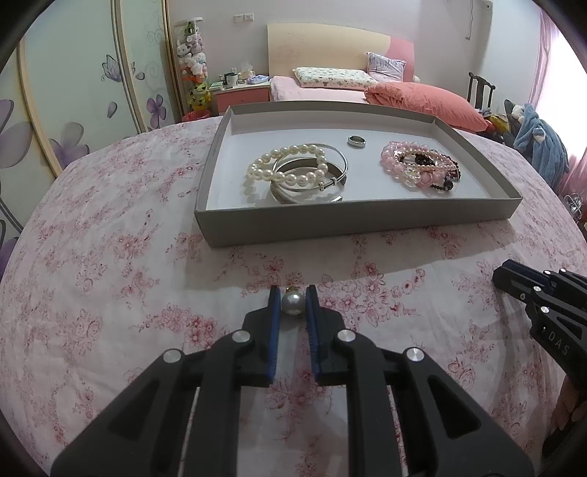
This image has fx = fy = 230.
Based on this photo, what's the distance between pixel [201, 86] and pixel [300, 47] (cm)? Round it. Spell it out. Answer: Ninety-three centimetres.
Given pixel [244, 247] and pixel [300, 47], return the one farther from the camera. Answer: Pixel [300, 47].
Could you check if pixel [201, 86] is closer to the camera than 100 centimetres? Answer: No.
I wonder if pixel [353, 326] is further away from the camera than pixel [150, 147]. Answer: No.
